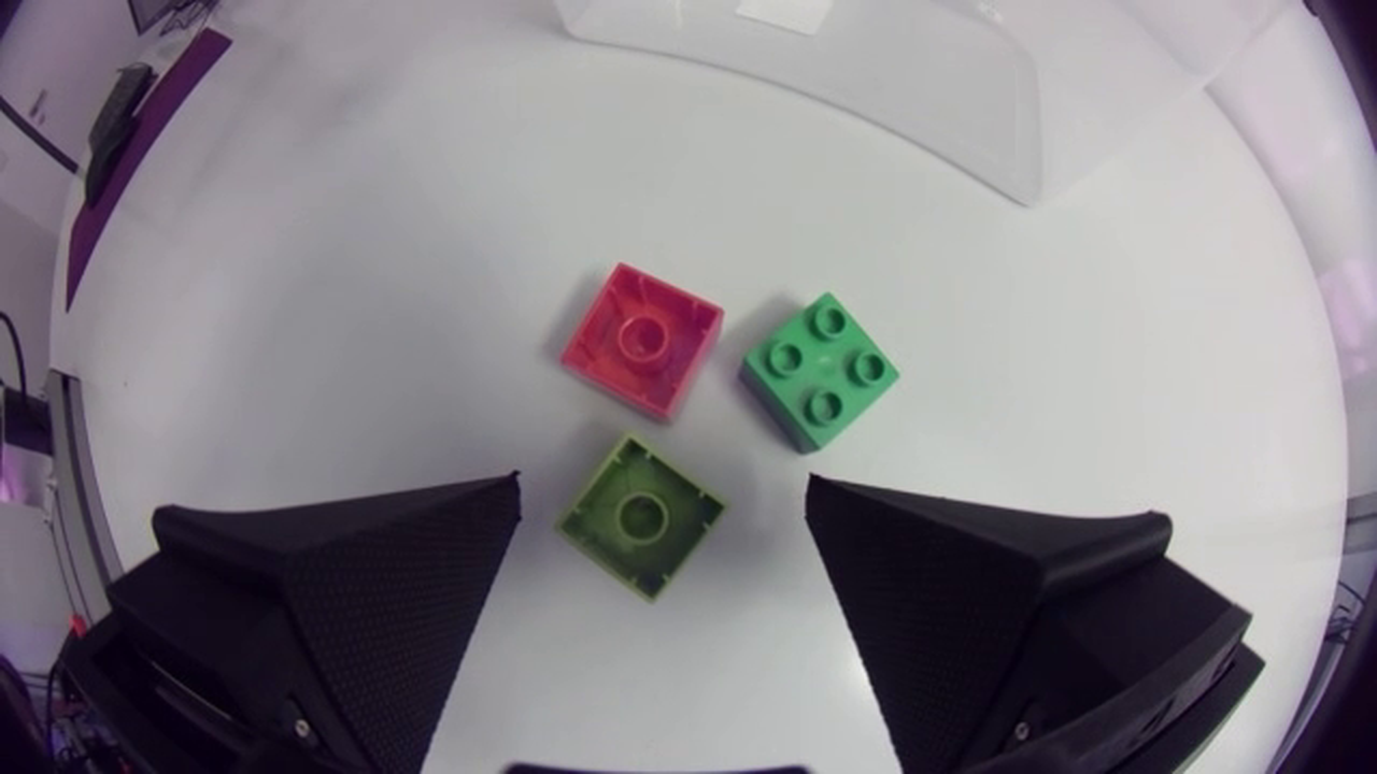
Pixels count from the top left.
Prompt: Judging by the image, how wide do you think the green brick at 642,514 is, in cm?
Response: 3.0

Prompt: Tell me the distance between the camera and the green brick at 642,514. [cm]
Response: 11.7

